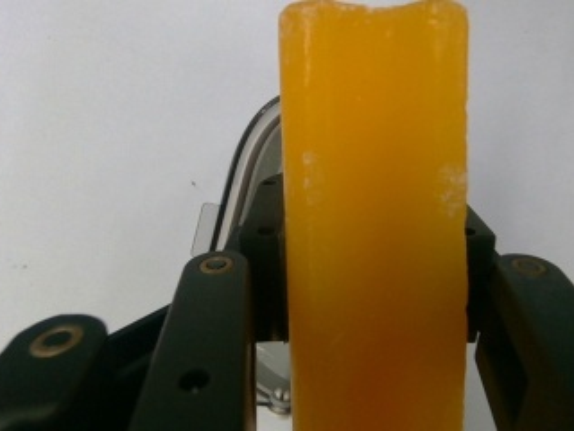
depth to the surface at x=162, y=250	20.9 centimeters
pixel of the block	x=375, y=180
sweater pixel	No sweater visible
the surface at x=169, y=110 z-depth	21.0 centimeters
